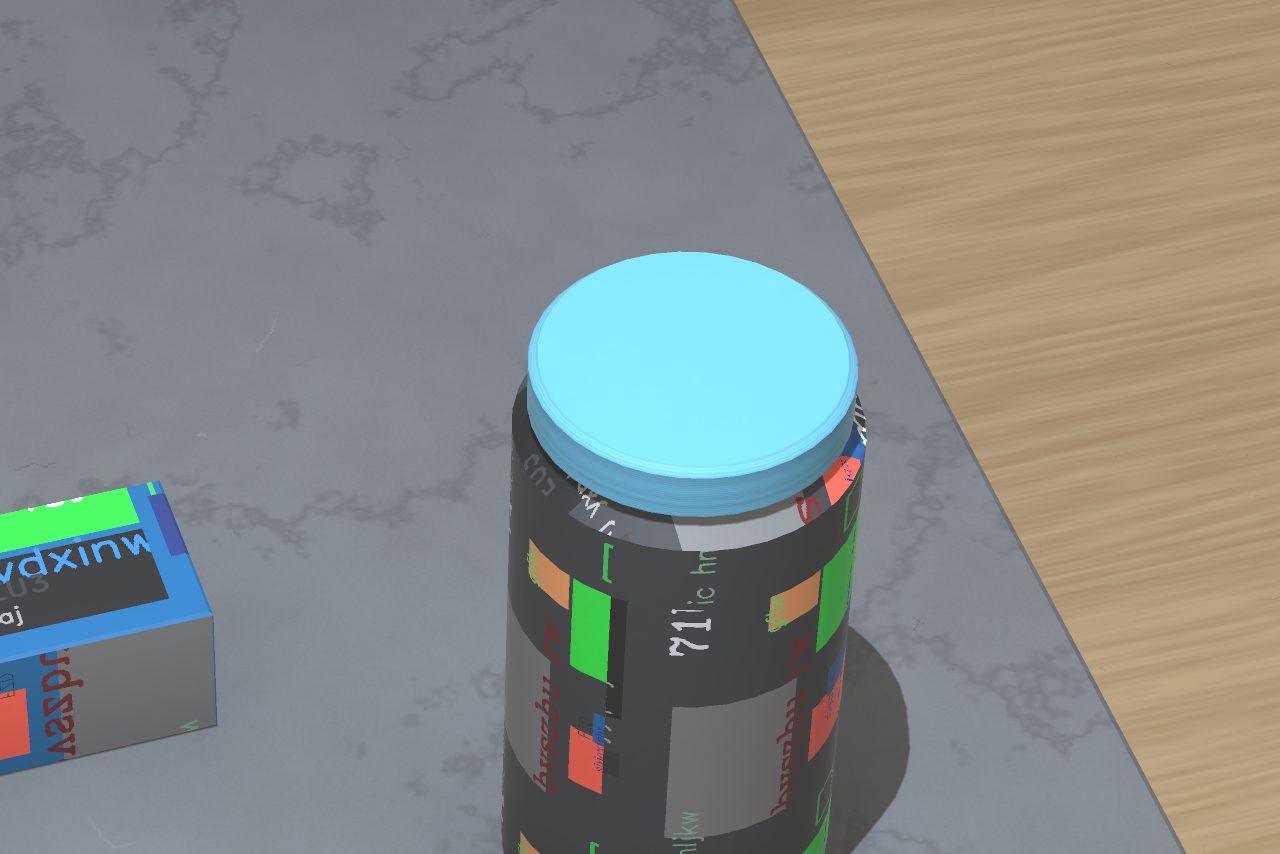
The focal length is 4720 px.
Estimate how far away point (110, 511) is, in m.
1.105
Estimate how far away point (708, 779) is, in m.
1.020
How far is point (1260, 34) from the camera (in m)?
2.654
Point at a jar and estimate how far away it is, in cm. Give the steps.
Pixel: (679, 563)
Edge pixels: (509, 550), (854, 559)
Size in pixels = √((854 − 509)² + (559 − 550)²) = 345 px
Actual size ≈ 7.3 cm
Depth = focal length × actual size ÷ size in pixels = 4720 × 7.3 ÷ 345 = 99.9 cm
